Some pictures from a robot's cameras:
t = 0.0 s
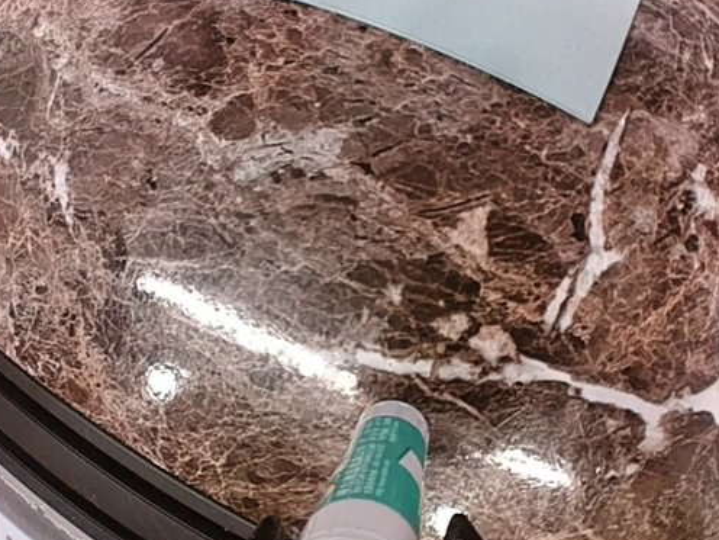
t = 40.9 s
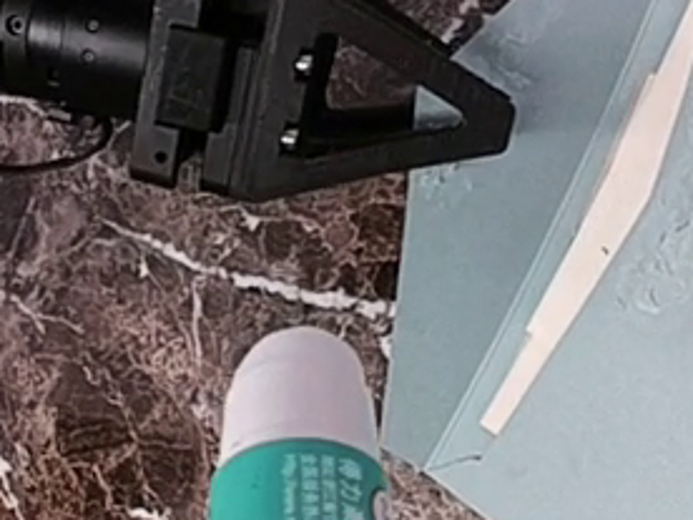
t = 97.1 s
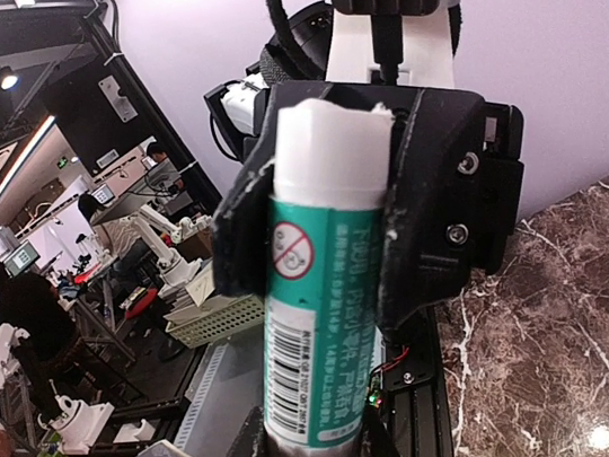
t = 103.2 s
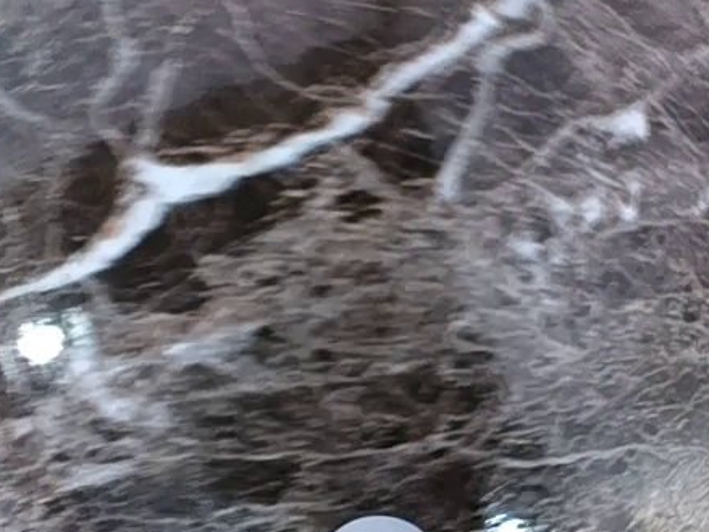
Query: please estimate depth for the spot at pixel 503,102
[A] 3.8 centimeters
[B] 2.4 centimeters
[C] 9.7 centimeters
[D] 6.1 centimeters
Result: [C] 9.7 centimeters
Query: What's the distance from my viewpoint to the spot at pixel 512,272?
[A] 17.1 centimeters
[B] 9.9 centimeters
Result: [B] 9.9 centimeters
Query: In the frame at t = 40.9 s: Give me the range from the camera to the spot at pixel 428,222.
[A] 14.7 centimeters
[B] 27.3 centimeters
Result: [B] 27.3 centimeters
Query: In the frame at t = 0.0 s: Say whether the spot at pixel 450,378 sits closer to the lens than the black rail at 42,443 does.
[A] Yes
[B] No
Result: [A] Yes
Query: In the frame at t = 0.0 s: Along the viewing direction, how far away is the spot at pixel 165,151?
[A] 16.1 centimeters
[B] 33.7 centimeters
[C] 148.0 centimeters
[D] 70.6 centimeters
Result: [A] 16.1 centimeters
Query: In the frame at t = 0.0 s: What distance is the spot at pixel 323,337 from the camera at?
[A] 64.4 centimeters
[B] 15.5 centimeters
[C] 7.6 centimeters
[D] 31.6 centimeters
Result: [B] 15.5 centimeters
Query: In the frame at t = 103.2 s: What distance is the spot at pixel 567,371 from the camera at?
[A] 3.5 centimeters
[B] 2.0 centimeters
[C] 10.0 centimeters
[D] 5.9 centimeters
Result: [C] 10.0 centimeters
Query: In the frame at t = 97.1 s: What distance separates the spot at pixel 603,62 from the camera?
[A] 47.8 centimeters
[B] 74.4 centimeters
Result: [A] 47.8 centimeters
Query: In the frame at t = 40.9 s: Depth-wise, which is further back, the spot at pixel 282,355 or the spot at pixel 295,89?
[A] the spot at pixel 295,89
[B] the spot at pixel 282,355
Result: [A] the spot at pixel 295,89
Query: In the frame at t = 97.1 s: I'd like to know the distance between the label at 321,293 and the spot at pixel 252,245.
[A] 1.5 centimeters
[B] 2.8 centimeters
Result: [A] 1.5 centimeters
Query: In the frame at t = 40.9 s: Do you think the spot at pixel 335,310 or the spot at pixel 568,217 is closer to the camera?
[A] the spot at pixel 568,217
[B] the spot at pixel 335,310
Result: [A] the spot at pixel 568,217
